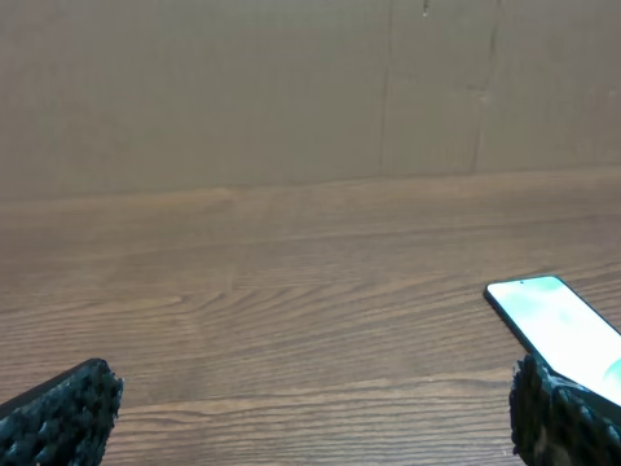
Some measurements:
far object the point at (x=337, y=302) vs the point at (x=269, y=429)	The point at (x=337, y=302).
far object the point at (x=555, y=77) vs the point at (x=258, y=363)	The point at (x=555, y=77).
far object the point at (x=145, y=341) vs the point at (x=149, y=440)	The point at (x=145, y=341).
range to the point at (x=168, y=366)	0.32m.
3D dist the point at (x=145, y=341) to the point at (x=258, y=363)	0.10m.
